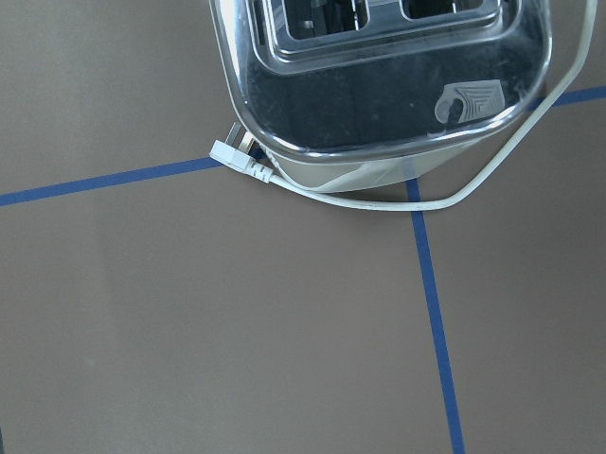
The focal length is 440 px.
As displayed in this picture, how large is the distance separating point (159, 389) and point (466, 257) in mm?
296

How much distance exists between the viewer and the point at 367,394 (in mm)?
385

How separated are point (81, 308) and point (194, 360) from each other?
0.374ft

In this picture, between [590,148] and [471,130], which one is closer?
[471,130]

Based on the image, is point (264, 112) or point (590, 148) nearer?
point (264, 112)

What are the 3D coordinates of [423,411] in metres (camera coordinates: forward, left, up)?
(0.382, -0.105, -0.159)

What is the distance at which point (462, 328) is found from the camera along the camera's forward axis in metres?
0.381

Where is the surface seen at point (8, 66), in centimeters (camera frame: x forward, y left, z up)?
(40.6, 27.4, 15.1)

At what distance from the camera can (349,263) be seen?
0.387 m

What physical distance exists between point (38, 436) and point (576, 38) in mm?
596

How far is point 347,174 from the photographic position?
26.8 centimetres

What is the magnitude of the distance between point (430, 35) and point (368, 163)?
6.4cm

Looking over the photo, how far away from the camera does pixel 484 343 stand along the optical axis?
0.380m

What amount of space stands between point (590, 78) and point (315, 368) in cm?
34.6

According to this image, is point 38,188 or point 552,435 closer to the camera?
point 552,435

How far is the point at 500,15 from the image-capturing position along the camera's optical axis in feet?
0.660

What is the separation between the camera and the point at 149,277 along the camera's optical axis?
39.7 cm

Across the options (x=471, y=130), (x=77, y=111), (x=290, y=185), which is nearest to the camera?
(x=471, y=130)

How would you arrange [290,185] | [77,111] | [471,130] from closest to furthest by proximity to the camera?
[471,130] < [290,185] < [77,111]

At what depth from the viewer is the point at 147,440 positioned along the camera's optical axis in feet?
1.297

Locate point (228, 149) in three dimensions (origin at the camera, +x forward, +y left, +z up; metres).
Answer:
(0.366, 0.062, 0.066)

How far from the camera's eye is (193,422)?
39.3 centimetres

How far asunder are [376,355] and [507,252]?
0.144 m
